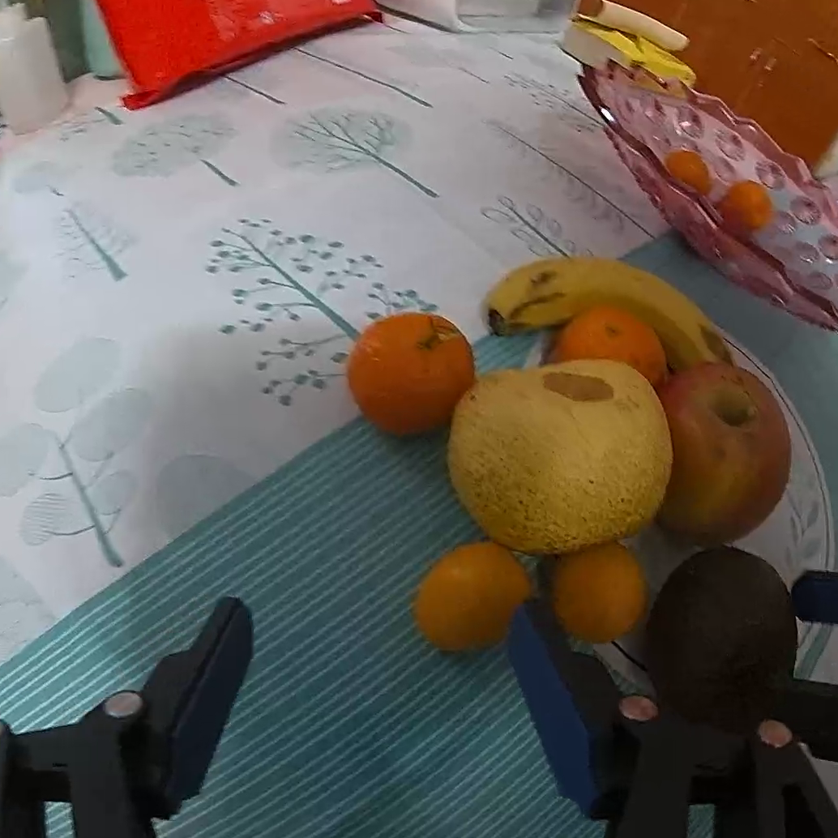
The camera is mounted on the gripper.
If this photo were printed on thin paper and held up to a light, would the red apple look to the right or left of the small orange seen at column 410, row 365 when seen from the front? right
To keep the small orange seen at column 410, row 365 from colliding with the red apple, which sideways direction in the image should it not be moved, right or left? right
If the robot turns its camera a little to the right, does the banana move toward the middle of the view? yes
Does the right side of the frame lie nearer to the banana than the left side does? yes
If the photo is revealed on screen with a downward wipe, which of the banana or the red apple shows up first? the banana
